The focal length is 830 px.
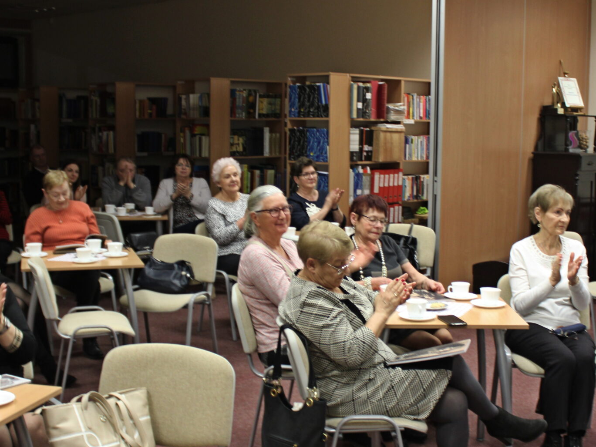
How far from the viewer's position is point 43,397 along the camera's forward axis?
107 inches

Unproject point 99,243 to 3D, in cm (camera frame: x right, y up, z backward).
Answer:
(-140, -14, -582)

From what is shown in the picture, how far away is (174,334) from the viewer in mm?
6619

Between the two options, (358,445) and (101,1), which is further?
(101,1)

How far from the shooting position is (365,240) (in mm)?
5061

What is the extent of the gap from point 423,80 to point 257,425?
531cm

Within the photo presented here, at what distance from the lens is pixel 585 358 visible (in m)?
4.04

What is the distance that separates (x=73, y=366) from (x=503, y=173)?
447 cm

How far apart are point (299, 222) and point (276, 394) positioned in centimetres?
359

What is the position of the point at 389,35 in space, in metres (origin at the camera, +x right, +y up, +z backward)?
(1.10, 2.27, -9.97)

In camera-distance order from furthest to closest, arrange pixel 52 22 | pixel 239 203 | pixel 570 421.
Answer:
pixel 52 22 → pixel 239 203 → pixel 570 421

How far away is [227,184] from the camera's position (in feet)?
22.5

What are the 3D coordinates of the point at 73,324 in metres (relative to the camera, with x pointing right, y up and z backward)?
(-1.33, -0.60, -4.88)

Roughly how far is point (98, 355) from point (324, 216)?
211cm

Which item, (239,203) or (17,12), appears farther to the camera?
(17,12)

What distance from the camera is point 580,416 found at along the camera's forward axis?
401 centimetres

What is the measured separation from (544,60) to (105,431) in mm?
6908

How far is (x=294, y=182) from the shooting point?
275 inches

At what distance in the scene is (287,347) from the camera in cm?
341

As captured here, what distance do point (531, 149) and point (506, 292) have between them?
13.6ft

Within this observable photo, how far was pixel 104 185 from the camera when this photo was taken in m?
8.99

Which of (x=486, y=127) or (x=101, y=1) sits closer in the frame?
(x=486, y=127)

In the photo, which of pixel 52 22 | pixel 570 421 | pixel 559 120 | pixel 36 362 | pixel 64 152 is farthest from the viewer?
pixel 52 22
